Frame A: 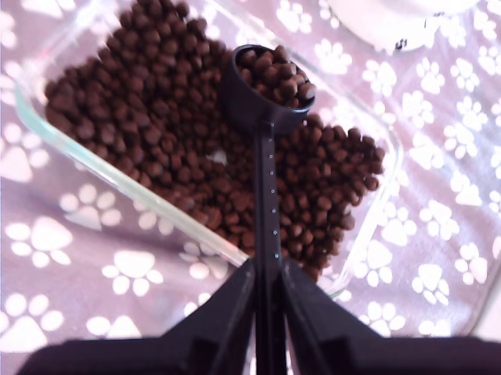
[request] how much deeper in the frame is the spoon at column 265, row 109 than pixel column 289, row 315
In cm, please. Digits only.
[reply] 5.3
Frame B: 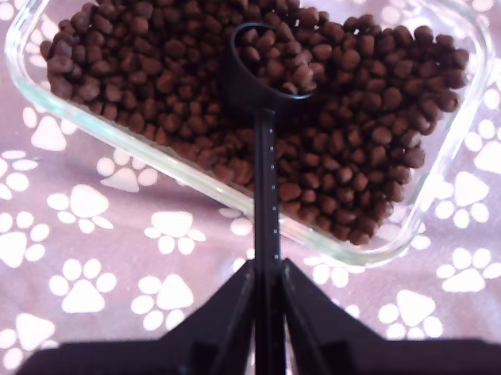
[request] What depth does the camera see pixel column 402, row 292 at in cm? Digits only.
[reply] 20.1
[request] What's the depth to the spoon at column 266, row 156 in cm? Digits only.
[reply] 14.3
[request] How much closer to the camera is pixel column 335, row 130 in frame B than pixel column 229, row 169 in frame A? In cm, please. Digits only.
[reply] 3.9
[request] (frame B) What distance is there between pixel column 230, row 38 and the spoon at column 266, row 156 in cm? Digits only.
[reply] 5.4
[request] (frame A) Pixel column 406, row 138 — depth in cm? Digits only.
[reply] 29.3
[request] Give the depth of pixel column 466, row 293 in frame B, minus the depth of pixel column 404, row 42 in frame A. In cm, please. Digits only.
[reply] -10.9
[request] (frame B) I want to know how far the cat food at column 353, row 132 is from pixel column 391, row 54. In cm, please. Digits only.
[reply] 3.9
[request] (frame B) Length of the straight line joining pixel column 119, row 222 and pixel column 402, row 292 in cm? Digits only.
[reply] 16.1
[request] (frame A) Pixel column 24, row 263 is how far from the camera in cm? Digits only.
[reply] 19.4
